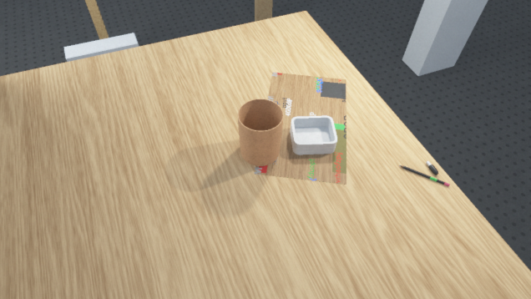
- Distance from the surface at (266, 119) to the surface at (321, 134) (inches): 6.1
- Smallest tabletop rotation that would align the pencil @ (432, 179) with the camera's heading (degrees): 63
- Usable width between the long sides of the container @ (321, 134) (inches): 3.2
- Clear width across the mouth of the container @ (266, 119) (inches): 3.9
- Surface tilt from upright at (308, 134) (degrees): 90
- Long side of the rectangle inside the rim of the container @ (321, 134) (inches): 3.7
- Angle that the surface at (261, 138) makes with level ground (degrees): 90
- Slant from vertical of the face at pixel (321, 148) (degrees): 1
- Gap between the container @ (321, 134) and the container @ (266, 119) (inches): 1.3
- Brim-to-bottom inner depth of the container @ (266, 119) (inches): 4.9
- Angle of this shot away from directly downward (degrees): 40
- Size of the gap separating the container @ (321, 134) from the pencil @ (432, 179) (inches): 6.2
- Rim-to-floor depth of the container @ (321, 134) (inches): 1.3
